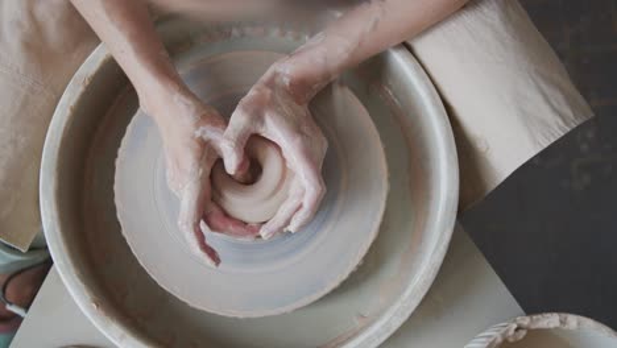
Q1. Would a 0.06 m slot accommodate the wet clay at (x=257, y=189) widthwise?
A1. No.

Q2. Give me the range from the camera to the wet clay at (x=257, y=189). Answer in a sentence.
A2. That's 1.101 m.

